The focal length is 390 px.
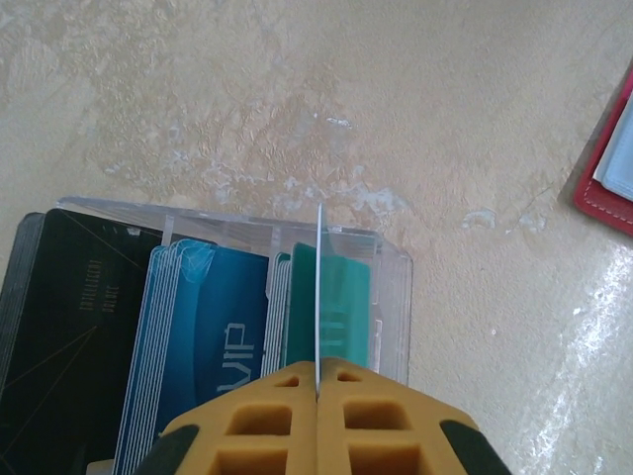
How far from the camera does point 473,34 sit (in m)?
0.189

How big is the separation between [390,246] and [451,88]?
0.273 feet

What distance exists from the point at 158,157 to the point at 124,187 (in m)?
0.022

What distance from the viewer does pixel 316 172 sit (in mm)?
180

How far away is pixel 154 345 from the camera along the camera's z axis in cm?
10.7

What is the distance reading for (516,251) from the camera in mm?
165

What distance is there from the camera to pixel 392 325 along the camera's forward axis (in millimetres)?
161

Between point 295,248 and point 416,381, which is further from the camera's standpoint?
point 416,381

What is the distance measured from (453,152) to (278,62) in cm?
9.7

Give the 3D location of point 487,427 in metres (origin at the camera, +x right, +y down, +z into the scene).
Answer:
(0.070, 0.077, 0.152)

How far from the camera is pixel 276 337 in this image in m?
0.113

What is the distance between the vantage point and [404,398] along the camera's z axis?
71 millimetres

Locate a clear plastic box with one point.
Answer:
[394, 289]

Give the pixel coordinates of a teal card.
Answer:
(318,286)

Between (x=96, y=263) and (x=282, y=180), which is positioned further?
(x=282, y=180)

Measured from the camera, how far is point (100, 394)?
11.1 centimetres

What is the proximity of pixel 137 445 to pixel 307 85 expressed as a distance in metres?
0.163

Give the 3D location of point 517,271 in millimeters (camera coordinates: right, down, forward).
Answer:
(88, 16, 164)

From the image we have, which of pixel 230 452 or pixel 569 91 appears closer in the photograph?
pixel 230 452
